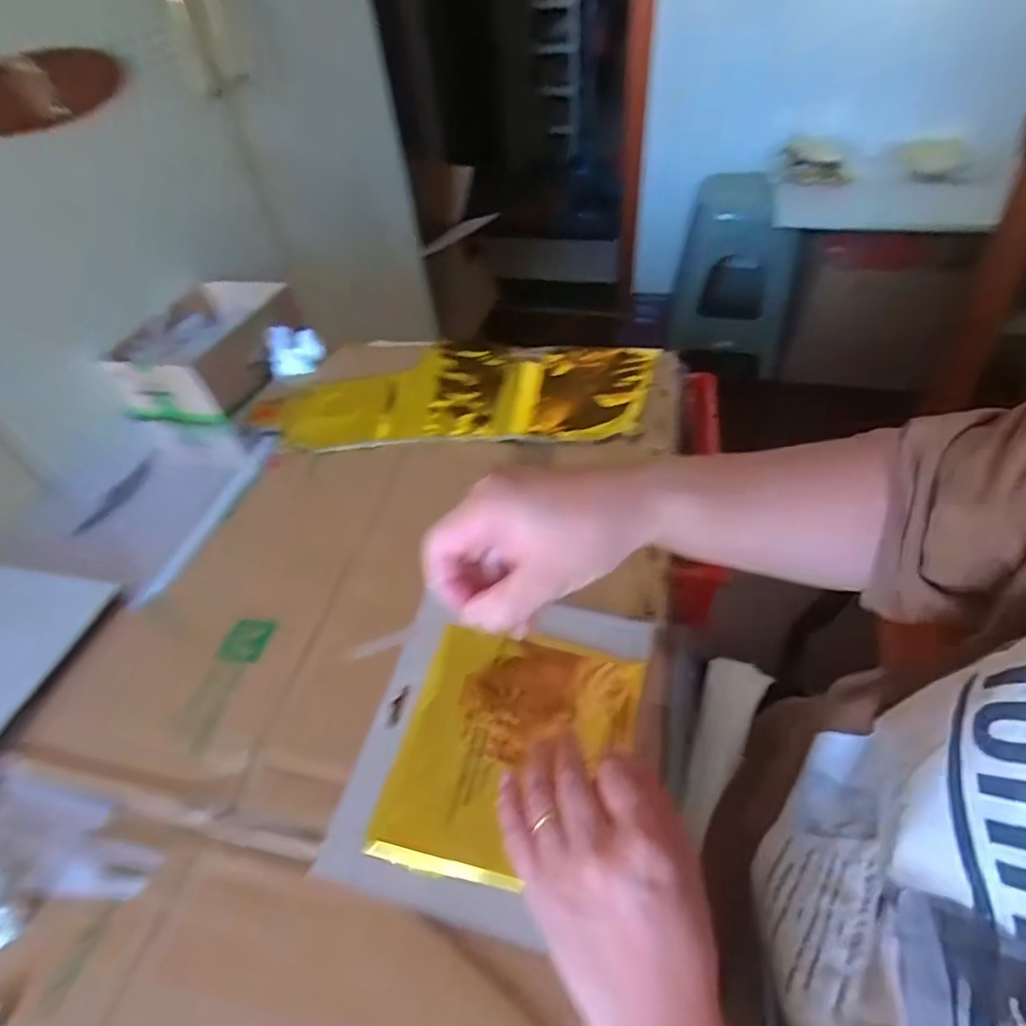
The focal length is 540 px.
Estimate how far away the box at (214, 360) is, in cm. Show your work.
Edge pixels: (129, 410), (292, 291)
Actual span ≈ 23.3 cm
Apparent span = √((292 - 129)² + (410 - 291)²) = 202 px
Distance = focal length · actual span / apparent span = 540 · 23.3 / 202 = 62.3 cm
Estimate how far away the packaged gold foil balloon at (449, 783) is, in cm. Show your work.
Edge pixels: (563, 604), (435, 918)
Actual span ≈ 21.0 cm
Apparent span = √((563 - 435)² + (918 - 604)²) = 339 px
Distance = focal length · actual span / apparent span = 540 · 21.0 / 339 = 33.5 cm
